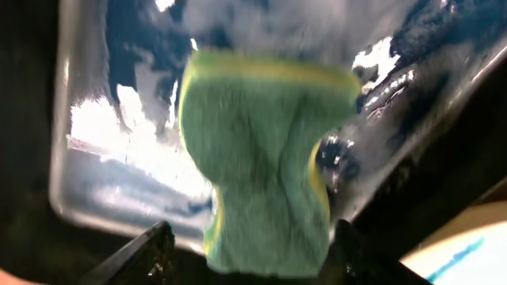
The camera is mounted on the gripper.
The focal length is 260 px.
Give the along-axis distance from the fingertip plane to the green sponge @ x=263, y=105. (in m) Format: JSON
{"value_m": 0.013}

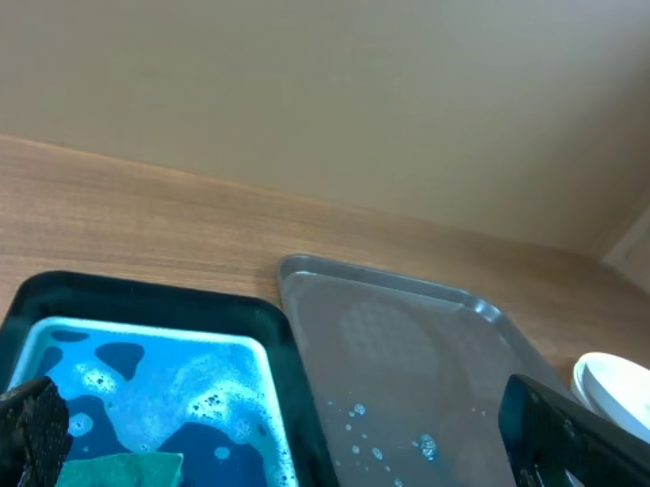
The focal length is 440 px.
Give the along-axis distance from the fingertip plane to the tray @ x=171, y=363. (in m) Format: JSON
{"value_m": 0.173}

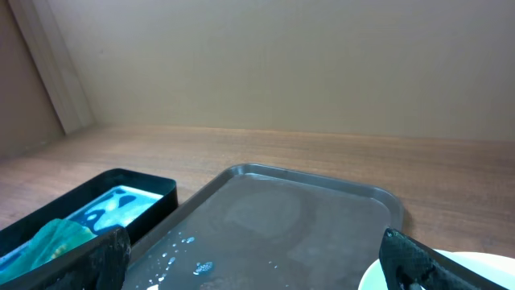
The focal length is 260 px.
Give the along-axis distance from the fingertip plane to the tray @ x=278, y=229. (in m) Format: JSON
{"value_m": 0.203}

